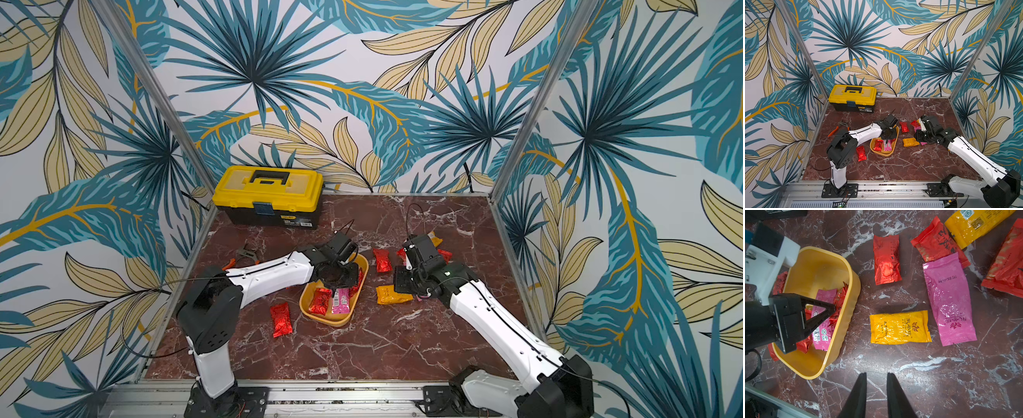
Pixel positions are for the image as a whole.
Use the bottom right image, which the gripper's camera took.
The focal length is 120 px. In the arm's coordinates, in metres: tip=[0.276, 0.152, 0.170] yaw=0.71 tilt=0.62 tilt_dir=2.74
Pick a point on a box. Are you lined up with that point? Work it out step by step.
Box: pixel (854, 285)
Where the gripper would land if lowered straight down: (899, 344)
Error right in the picture ~ -0.079 m
Error up in the picture ~ 0.110 m
Picture right, in the arm's axes = (cos(yaw), sin(yaw)) = (cos(0.71), sin(0.71)) = (0.758, 0.652)
Picture up, in the arm's axes = (-sin(yaw), cos(yaw)) = (-0.652, 0.758)
Move = error right * picture right + error up * picture up = -0.079 * (0.758, 0.652) + 0.110 * (-0.652, 0.758) = (-0.132, 0.032) m
Goal = tip + move = (0.276, 0.152) + (-0.132, 0.032) = (0.144, 0.184) m
Distance to move = sqrt((-0.132)**2 + 0.032**2) = 0.136 m
Lined up (within 0.02 m)? 0.136 >= 0.02, so no
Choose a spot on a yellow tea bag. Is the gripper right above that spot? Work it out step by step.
Yellow tea bag: pixel (899, 327)
Where the gripper would land if lowered straight down: (899, 344)
Error right in the picture ~ 0.006 m
Error up in the picture ~ 0.034 m
Picture right, in the arm's axes = (cos(yaw), sin(yaw)) = (cos(0.71), sin(0.71)) = (0.758, 0.652)
Picture up, in the arm's axes = (-sin(yaw), cos(yaw)) = (-0.652, 0.758)
Move = error right * picture right + error up * picture up = 0.006 * (0.758, 0.652) + 0.034 * (-0.652, 0.758) = (-0.018, 0.030) m
Goal = tip + move = (0.276, 0.152) + (-0.018, 0.030) = (0.258, 0.182) m
Distance to move = sqrt((-0.018)**2 + 0.030**2) = 0.035 m
Lined up (within 0.02 m)? 0.035 >= 0.02, so no
